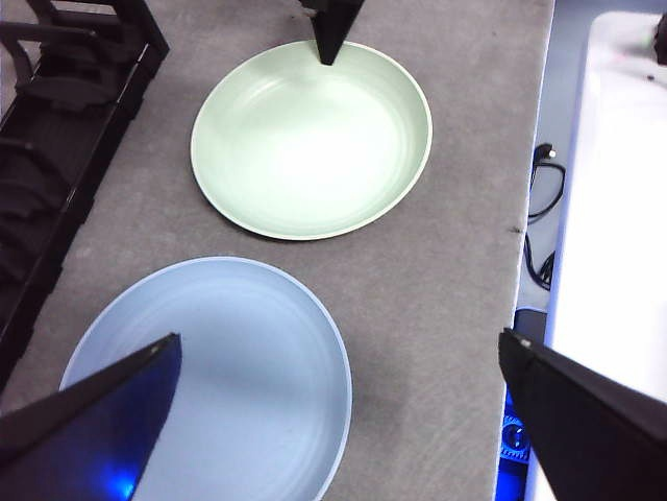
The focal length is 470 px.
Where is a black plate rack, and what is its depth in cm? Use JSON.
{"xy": [79, 96], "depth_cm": 43.7}
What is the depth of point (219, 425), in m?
0.324
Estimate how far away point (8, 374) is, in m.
0.356
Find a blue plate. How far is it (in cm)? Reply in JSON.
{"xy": [255, 428], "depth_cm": 32.1}
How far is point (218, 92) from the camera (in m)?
0.425
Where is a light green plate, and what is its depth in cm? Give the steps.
Location: (309, 148)
Opposite edges: (192, 134), (430, 147)
Size in pixels = sqrt((430 - 192)**2 + (147 - 134)**2) = 238 px
Physical size ~ 20.2 cm
Distance = focal length * physical size / size in pixels = 470 * 20.2 / 238 = 39.9 cm
